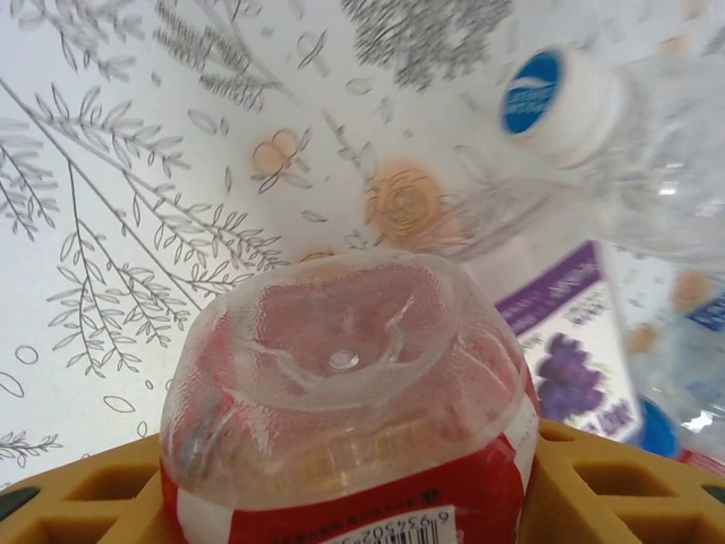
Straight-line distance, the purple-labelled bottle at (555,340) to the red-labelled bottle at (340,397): 112mm.
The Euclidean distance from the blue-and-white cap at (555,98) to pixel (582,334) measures 81mm.
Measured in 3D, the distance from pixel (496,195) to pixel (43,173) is 152mm.
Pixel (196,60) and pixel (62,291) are 81mm apart.
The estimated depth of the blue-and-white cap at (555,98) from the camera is 123mm.
